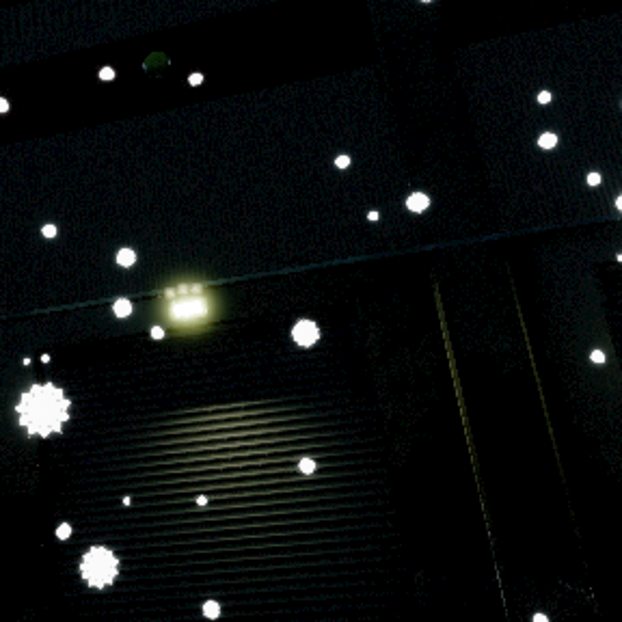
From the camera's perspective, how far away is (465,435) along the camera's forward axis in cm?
981

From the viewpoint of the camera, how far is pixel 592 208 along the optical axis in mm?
10147

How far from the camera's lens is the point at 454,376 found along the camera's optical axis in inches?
384

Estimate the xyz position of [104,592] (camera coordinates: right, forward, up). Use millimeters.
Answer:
(-3025, 10051, -3997)

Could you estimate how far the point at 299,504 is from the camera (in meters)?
10.1

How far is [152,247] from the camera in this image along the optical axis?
10.4 meters

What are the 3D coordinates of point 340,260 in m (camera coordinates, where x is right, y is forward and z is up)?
(0.33, 9.94, 0.76)

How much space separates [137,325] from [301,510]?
348 centimetres

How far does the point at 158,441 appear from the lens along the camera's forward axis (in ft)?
33.8

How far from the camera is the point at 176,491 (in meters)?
10.2

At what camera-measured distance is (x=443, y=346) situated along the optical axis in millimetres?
9987

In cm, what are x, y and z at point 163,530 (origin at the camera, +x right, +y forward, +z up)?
(-220, 1014, -311)

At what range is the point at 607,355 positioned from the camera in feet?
32.4
